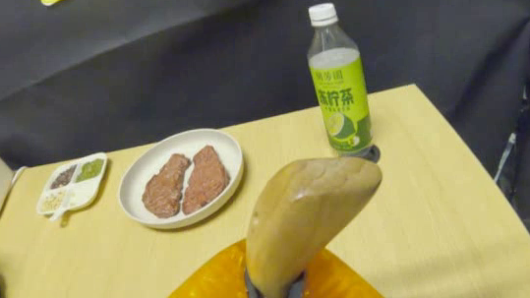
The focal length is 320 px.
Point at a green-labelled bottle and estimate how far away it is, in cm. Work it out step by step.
Position in the image: (333, 56)
Edge pixels: (315, 84), (363, 75)
Apparent size = sqrt((363 - 315)^2 + (84 - 75)^2) = 49 px
Actual size: about 5.7 cm
Distance = focal length * actual size / apparent size = 320 * 5.7 / 49 = 37.2 cm
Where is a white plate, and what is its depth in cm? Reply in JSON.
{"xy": [194, 140], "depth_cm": 51.9}
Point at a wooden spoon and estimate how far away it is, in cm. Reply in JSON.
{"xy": [321, 189], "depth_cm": 8.4}
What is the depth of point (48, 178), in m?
0.577
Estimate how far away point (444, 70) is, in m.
0.646
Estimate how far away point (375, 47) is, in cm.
63.6
